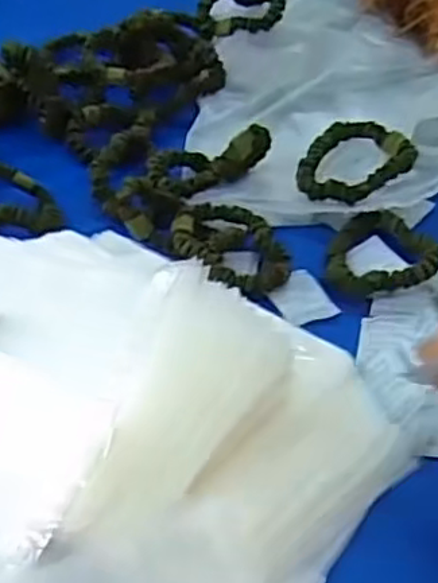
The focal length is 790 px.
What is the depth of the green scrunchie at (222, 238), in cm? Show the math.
Opposite edges: (175, 215), (290, 275)
Physical size ≈ 8.0 cm
Size in pixels = sqrt((290 - 175)^2 + (275 - 215)^2) = 130 px
Distance from the camera = focal length * physical size / size in pixels = 790 * 8.0 / 130 = 48.6 cm
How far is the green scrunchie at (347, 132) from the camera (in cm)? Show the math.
Opposite edges: (301, 193), (400, 132)
Physical size ≈ 7.7 cm
Size in pixels = sqrt((400 - 301)^2 + (193 - 132)^2) = 116 px
Distance from the camera = focal length * physical size / size in pixels = 790 * 7.7 / 116 = 52.4 cm
